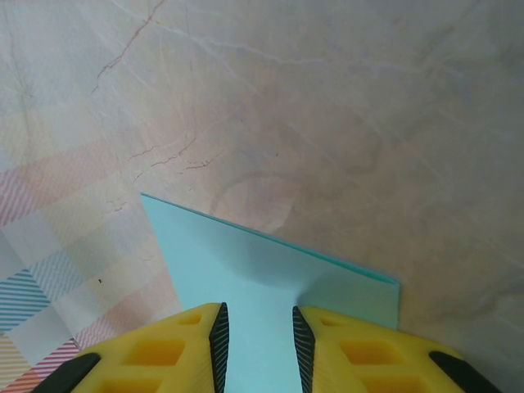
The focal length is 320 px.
Report the paper near (x=221, y=261)'s offset above or below the gripper's aim line in the gripper's frame.
up 0.7 centimetres
distance from camera to the paper near (x=221, y=261)?
~10.6 centimetres
What's the lateral misalignment of the paper near (x=221, y=261) relative to the jaws?
left 1.4 centimetres
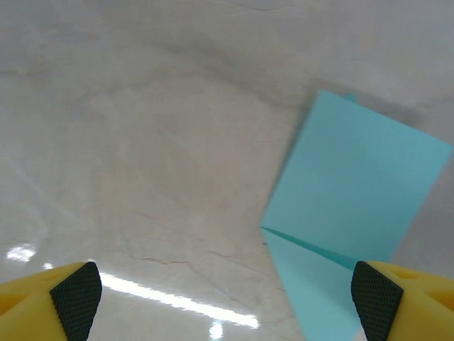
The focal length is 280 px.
distance from camera to the part-folded turquoise sheet near (x=362, y=170)?
~18.4 centimetres
What's the lateral misalignment of the part-folded turquoise sheet near (x=362, y=170) relative to the jaws?
right 9.2 centimetres
